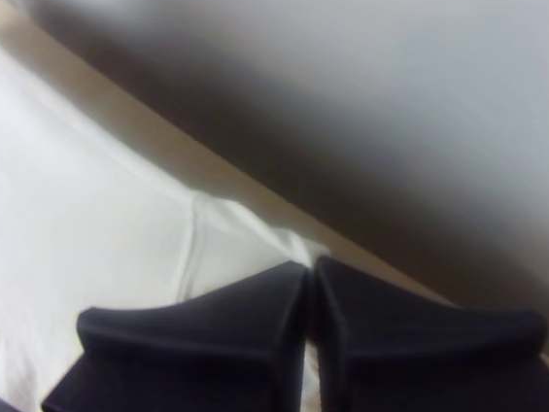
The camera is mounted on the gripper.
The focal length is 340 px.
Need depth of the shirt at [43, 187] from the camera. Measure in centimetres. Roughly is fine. 19 cm
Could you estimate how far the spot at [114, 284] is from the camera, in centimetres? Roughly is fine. 17 cm
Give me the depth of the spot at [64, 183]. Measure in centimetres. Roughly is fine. 19 cm
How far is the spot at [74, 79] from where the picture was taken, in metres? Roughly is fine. 0.23 m
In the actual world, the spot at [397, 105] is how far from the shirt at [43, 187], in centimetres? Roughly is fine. 27 cm
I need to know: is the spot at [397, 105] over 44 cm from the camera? nope
